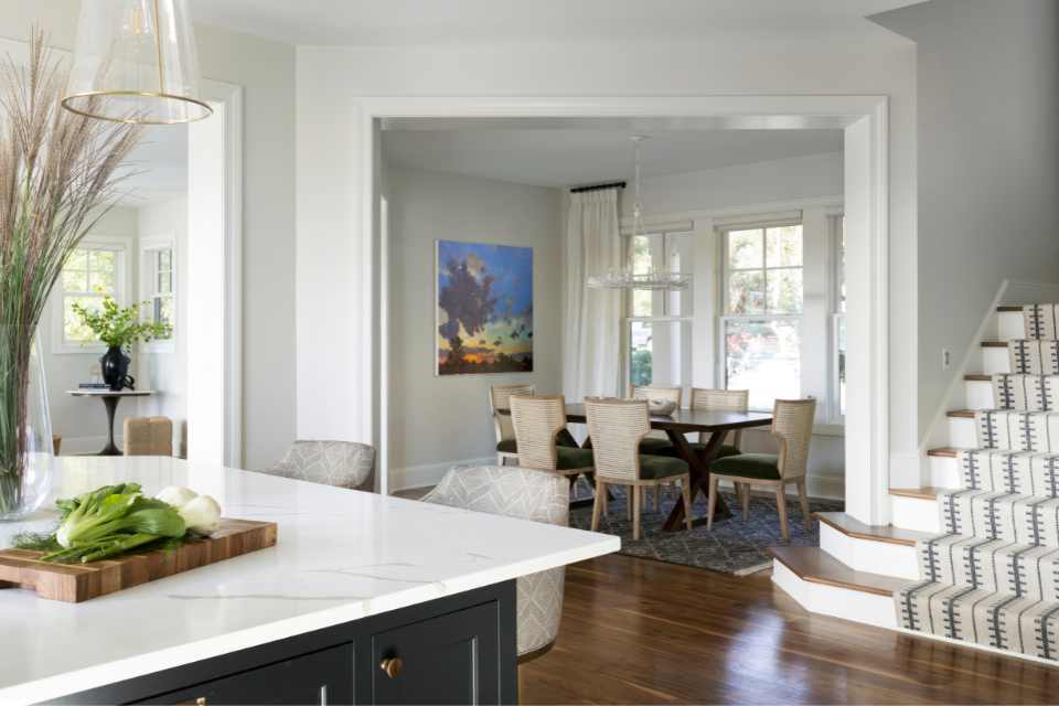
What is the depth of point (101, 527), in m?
1.535
